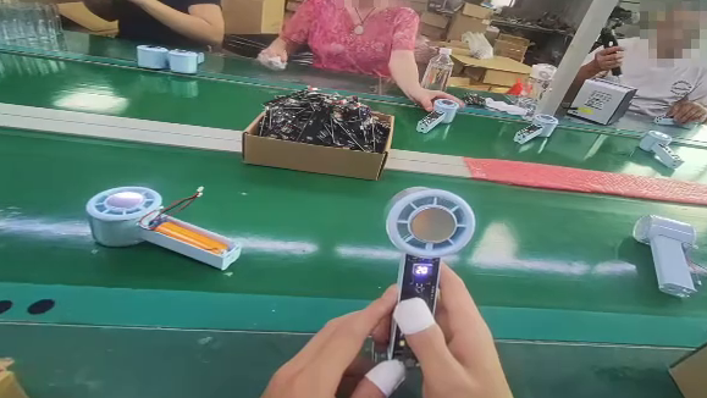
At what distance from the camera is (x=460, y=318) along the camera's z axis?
0.915 feet

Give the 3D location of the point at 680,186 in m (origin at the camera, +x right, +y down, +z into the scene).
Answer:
(0.685, -0.026, 0.724)

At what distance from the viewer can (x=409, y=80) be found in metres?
0.933

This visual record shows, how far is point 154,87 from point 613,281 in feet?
3.480

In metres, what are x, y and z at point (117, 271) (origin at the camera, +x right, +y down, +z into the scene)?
(-0.216, 0.083, 0.429)

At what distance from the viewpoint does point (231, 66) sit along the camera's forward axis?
1280 millimetres

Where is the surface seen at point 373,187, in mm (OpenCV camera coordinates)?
(33, -26, 592)

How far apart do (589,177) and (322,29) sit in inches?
35.82

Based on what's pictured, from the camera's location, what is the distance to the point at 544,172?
0.683 metres

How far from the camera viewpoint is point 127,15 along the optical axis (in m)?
1.273

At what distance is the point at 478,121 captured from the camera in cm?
153.8

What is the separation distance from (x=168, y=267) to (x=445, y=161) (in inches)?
18.37

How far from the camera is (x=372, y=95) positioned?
0.969 metres

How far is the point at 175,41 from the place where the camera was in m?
1.363

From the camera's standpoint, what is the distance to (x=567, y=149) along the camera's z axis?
1.126 meters

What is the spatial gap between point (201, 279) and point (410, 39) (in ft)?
3.105
